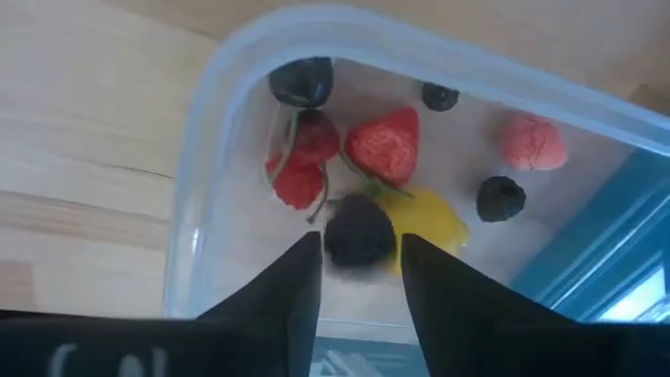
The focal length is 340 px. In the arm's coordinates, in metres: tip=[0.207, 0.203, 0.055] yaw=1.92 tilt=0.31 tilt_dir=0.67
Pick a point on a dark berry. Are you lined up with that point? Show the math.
Dark berry: at (359, 233)
Spot straight below the gripper: (368, 246)
Offset right in the picture ≈ -0.004 m
Offset up in the picture ≈ 0.008 m
Picture right, in the arm's axes = (cos(yaw), sin(yaw)) = (cos(1.92), sin(1.92)) = (-0.342, 0.940)
Picture up, in the arm's axes = (-sin(yaw), cos(yaw)) = (-0.940, -0.342)
Move = offset right · picture right + offset up · picture up = -0.004 · (-0.342, 0.940) + 0.008 · (-0.940, -0.342) = (-0.006, -0.006) m
New position = tip + move = (0.207, 0.203) + (-0.006, -0.006) = (0.201, 0.197) m
Distance to move = √((-0.006)² + (-0.006)²) = 0.008 m
Lined up (within 0.02 m)? 0.008 < 0.02, so yes
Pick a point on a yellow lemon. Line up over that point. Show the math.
Yellow lemon: at (429, 219)
Spot straight below the gripper: (368, 246)
Offset right in the picture ≈ 0.038 m
Offset up in the picture ≈ -0.025 m, after correcting for the viewing angle (in raw pixels, the point is above the landing spot)
Picture right, in the arm's axes = (cos(yaw), sin(yaw)) = (cos(1.92), sin(1.92)) = (-0.342, 0.940)
Picture up, in the arm's axes = (-sin(yaw), cos(yaw)) = (-0.940, -0.342)
Move = offset right · picture right + offset up · picture up = 0.038 · (-0.342, 0.940) + (-0.025) · (-0.940, -0.342) = (0.011, 0.044) m
New position = tip + move = (0.207, 0.203) + (0.011, 0.044) = (0.218, 0.247) m
Distance to move = √(0.011² + 0.044²) = 0.045 m
Lined up before the move (within 0.02 m)? 0.045 ≥ 0.02, so no
